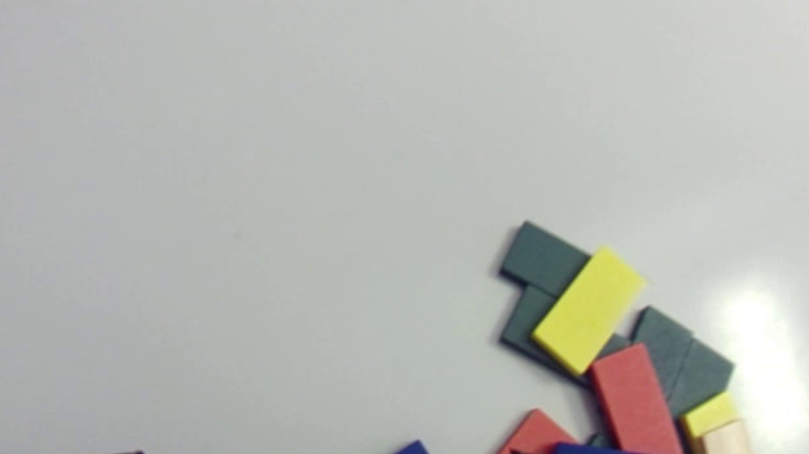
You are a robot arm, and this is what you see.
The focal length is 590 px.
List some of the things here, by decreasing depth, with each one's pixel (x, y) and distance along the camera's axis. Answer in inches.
- dark green block: [536, 258]; 7.6 in
- dark green block: [533, 303]; 7.5 in
- yellow block: [585, 315]; 7.1 in
- dark green block: [667, 342]; 7.1 in
- dark green block: [705, 373]; 6.9 in
- yellow block: [718, 411]; 6.5 in

